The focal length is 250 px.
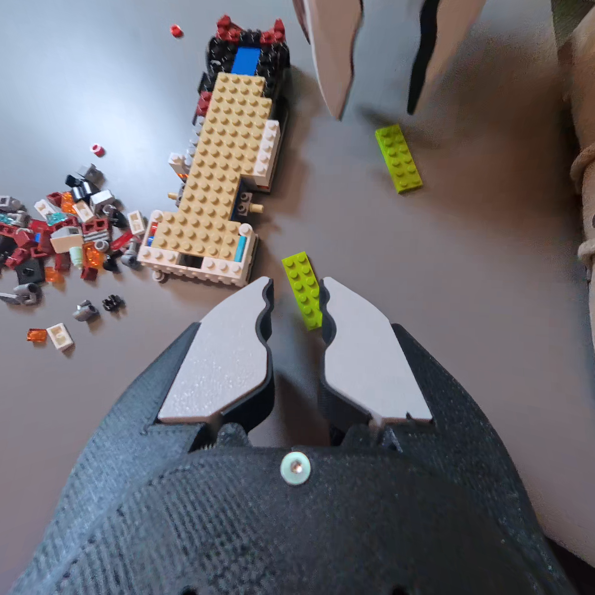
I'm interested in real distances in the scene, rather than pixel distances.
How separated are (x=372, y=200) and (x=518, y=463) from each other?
0.562ft

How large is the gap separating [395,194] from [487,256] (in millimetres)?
69

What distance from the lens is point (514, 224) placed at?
0.518 feet

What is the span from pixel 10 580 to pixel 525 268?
0.34 m

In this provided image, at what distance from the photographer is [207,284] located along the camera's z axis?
6.43 inches

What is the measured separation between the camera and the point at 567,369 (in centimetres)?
14.0

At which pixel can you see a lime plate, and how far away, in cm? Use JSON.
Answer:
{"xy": [304, 289], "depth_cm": 15.6}

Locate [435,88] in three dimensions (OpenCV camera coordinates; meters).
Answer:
(0.100, -0.151, 0.180)

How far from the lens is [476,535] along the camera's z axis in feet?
0.14

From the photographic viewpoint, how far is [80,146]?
0.621 ft

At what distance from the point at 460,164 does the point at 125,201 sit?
0.23 meters

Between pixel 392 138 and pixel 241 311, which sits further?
pixel 392 138

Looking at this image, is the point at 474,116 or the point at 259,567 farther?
the point at 474,116

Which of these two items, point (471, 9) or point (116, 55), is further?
point (116, 55)

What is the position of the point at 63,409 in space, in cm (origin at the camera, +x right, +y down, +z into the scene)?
(-14.3, 6.8, 15.2)

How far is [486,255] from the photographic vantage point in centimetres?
15.5

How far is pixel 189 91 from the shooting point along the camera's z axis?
19.3 cm

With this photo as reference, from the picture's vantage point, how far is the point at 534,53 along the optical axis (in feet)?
0.59
